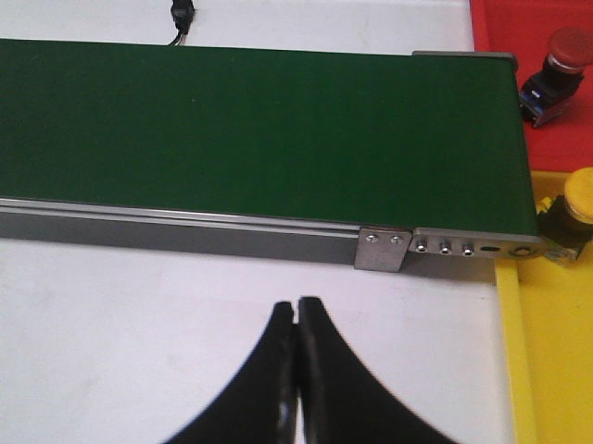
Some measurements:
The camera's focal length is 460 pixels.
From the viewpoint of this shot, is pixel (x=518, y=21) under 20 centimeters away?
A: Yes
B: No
B
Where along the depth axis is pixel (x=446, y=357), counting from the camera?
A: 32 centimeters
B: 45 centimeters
A
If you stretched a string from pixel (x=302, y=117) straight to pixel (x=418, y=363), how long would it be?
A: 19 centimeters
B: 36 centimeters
A
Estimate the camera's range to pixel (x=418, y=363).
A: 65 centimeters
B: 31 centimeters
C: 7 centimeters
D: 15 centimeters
B
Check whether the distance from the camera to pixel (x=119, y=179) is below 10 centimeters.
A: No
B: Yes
A
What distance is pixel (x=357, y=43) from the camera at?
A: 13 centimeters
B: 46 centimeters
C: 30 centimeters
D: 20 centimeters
B
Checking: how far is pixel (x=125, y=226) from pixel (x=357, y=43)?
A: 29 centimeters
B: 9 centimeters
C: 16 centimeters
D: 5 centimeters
A
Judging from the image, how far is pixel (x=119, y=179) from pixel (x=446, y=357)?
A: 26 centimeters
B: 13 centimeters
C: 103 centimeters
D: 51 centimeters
A
